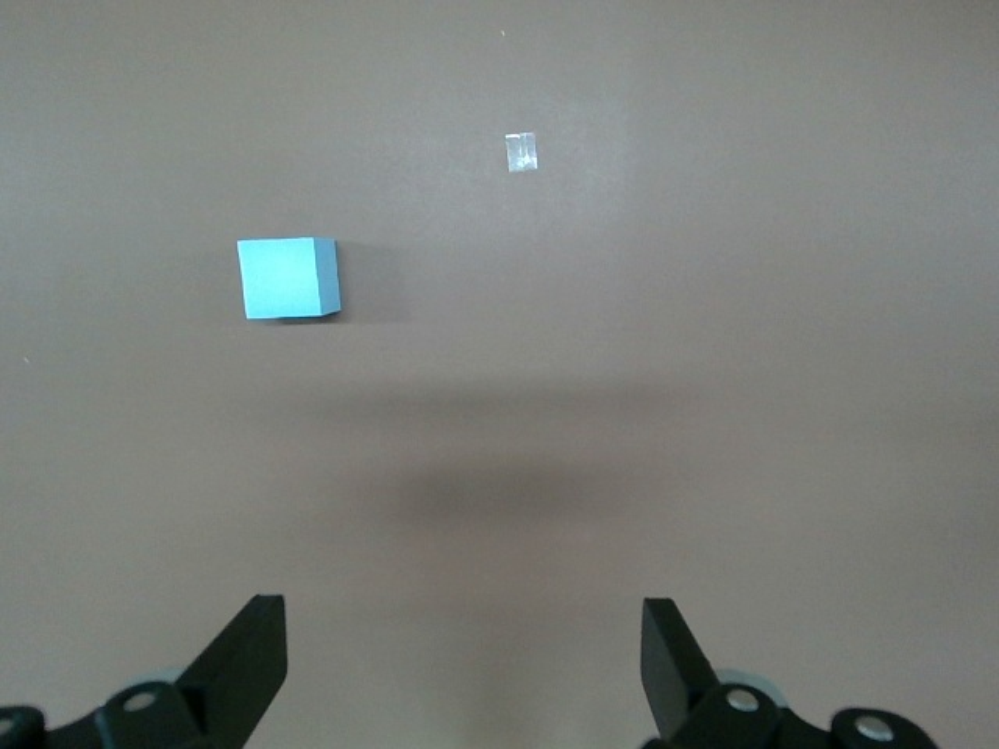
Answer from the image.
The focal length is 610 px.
What distance lies between the sky-blue block seen at (289, 273) and the tips of the gripper? I need it in cm. Digits only.
37.6
I'm teleoperating. How do I nudge the gripper in its own frame to get to the small pale scrap seen at (522, 149)? I need it in cm. Digits only. Positive means right and down and forward.
[+2.4, -22.4, +35.4]
